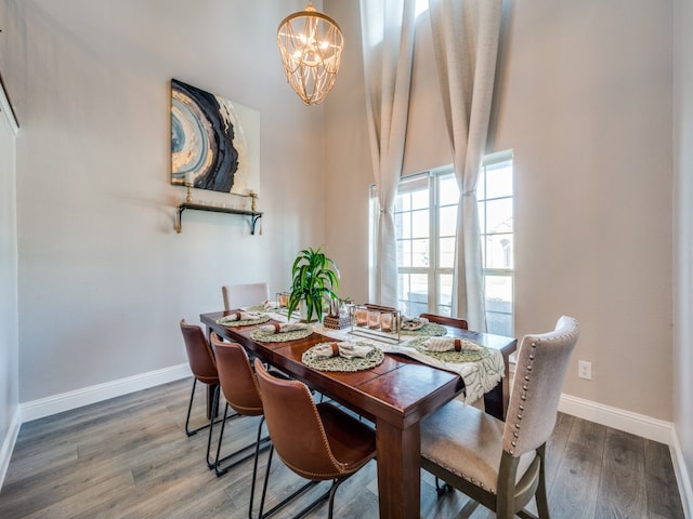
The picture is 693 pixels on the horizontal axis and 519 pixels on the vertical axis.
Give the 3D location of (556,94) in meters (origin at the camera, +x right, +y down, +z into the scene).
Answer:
(1.62, -1.28, 2.23)

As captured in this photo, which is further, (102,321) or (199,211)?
(199,211)

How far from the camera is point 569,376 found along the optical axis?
7.24ft

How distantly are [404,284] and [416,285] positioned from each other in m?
0.16

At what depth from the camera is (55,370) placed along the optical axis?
230 cm

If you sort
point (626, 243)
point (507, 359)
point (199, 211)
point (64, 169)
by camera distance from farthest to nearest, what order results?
point (199, 211) > point (64, 169) > point (626, 243) > point (507, 359)

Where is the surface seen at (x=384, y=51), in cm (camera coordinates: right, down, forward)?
(43, -230, 320)

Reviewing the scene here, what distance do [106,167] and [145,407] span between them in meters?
2.08

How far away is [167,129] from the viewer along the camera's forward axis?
284 centimetres

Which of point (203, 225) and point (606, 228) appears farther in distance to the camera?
point (203, 225)

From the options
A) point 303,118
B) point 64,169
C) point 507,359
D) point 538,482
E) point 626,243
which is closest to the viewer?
point 538,482

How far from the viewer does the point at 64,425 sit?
2.13 meters

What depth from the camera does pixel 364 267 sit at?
3.77 meters

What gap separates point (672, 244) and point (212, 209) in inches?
144

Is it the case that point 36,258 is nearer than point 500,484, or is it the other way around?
point 500,484

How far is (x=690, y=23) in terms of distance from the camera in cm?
143

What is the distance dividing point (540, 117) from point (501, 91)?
0.44 m

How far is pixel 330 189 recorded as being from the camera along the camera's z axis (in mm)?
4191

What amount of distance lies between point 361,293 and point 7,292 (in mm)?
3076

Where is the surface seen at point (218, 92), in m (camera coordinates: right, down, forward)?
(-1.40, -1.83, 3.17)

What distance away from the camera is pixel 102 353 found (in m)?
2.51

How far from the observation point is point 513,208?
2.46m

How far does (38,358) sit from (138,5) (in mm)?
3184
